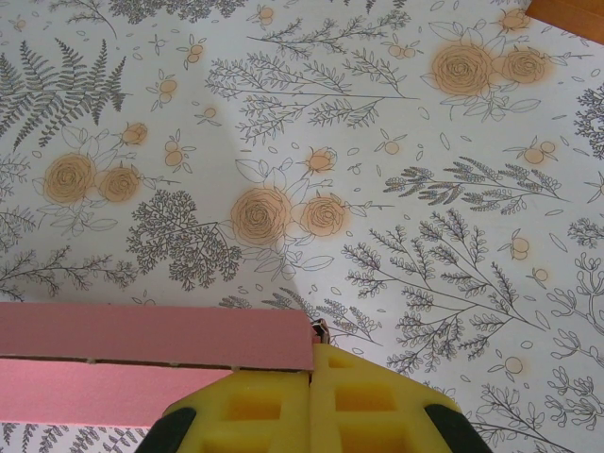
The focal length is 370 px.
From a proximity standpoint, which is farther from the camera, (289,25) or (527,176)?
(289,25)

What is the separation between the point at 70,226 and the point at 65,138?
7.1 cm

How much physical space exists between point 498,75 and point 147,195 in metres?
0.257

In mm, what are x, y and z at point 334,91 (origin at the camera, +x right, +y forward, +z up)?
(21, 262, 96)

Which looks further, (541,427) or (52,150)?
(52,150)

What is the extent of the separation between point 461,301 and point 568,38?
20.1 centimetres

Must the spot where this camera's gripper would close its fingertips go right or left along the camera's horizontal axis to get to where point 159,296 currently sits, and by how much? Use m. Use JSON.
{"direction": "left", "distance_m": 0.095}

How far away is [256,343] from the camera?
0.086m

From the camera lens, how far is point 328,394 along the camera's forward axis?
0.068 m

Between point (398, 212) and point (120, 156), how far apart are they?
202 mm

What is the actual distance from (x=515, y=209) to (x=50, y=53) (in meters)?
0.372

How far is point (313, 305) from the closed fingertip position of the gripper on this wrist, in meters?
0.132

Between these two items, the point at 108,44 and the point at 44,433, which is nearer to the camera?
the point at 44,433

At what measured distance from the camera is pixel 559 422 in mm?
195

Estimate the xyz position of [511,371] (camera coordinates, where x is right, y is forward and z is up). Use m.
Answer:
(0.116, 0.204, -0.081)

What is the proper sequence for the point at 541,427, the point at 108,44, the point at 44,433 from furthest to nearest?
the point at 108,44, the point at 44,433, the point at 541,427

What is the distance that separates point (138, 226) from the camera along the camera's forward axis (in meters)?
0.251

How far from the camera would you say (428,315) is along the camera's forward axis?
216 mm

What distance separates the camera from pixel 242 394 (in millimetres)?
71

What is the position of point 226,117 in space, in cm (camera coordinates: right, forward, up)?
(-5.6, 26.6, 7.8)

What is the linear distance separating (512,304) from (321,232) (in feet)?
0.395

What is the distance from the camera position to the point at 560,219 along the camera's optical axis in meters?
0.222

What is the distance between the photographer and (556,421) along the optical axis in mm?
195

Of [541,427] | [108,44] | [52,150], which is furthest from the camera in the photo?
[108,44]

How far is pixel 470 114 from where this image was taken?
0.809 feet

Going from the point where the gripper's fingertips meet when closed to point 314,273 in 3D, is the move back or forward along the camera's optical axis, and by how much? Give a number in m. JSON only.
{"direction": "forward", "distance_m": 0.137}

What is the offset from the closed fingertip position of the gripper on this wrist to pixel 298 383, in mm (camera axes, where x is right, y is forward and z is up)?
(-2, -21, 5)
